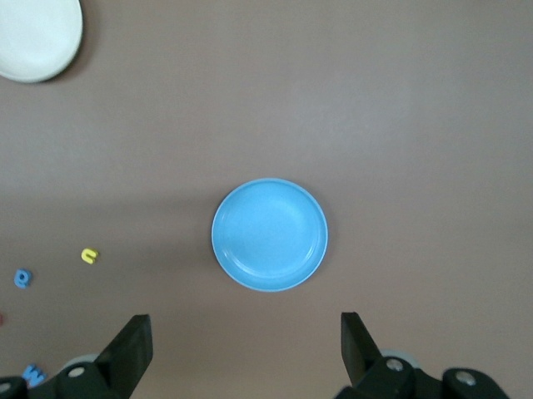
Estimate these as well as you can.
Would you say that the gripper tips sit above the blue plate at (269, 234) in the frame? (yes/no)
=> no
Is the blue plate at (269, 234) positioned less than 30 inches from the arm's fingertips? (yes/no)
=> yes
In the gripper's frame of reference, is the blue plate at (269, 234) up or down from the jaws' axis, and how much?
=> 1.8 inches down
